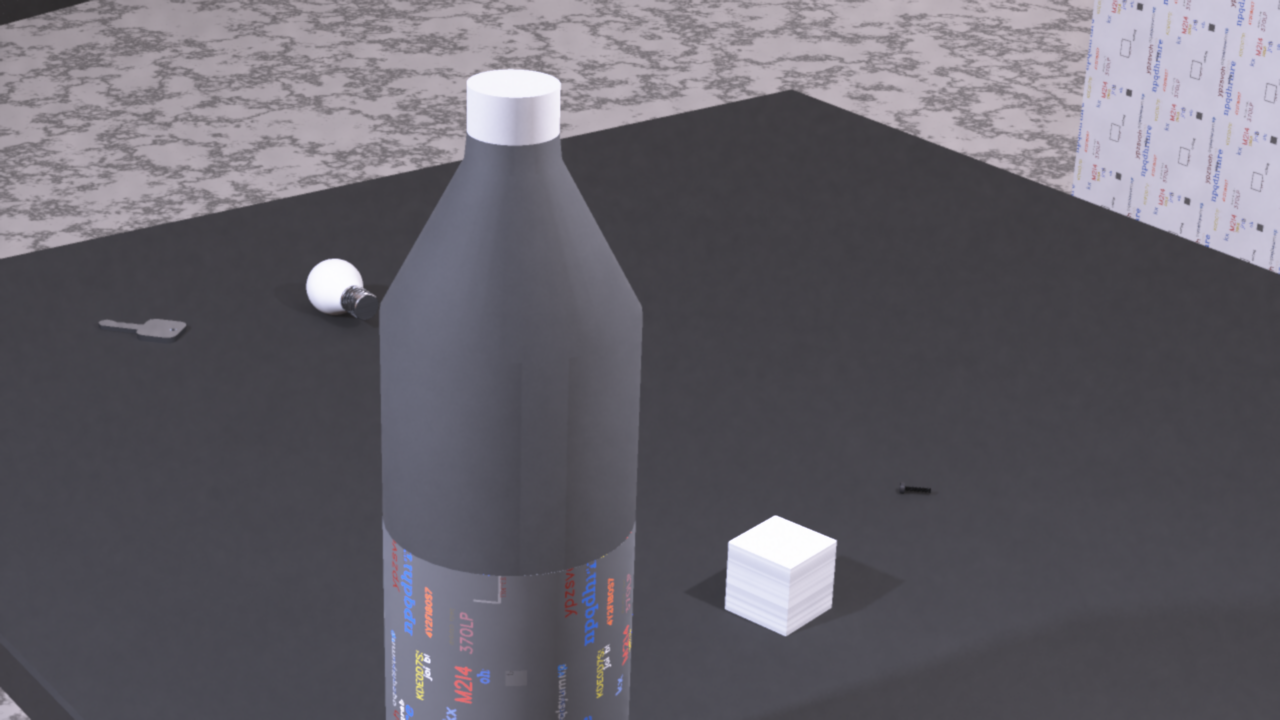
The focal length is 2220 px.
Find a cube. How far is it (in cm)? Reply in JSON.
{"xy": [780, 575], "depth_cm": 99.7}
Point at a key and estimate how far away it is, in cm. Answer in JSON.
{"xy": [149, 329], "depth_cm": 128.8}
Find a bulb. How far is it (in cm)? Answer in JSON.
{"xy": [340, 290], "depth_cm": 130.2}
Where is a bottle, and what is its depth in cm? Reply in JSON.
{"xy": [509, 436], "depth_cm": 71.6}
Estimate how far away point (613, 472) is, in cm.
74.2
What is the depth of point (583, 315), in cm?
71.5
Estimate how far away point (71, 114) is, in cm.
427.2
